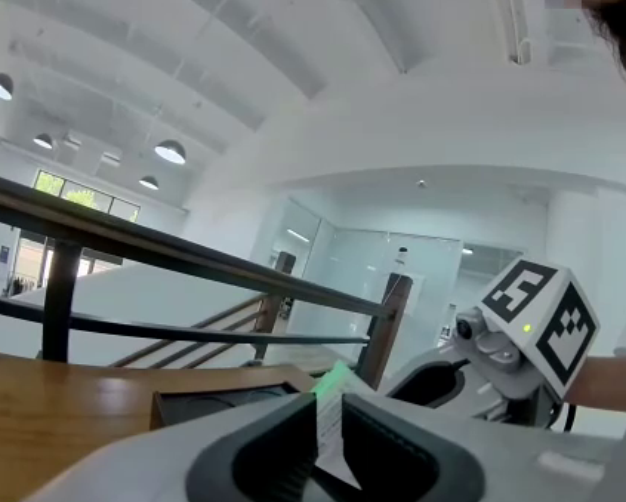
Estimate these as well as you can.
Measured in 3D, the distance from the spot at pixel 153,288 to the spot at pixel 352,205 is 3.59m.
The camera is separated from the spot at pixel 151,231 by 0.43m.
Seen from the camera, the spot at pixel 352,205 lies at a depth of 4.30m.
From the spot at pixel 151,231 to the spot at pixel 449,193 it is 3.76m.
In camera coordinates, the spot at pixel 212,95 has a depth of 3.24m.
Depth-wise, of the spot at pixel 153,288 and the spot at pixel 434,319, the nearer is the spot at pixel 153,288.
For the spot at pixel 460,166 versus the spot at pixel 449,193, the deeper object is the spot at pixel 449,193.
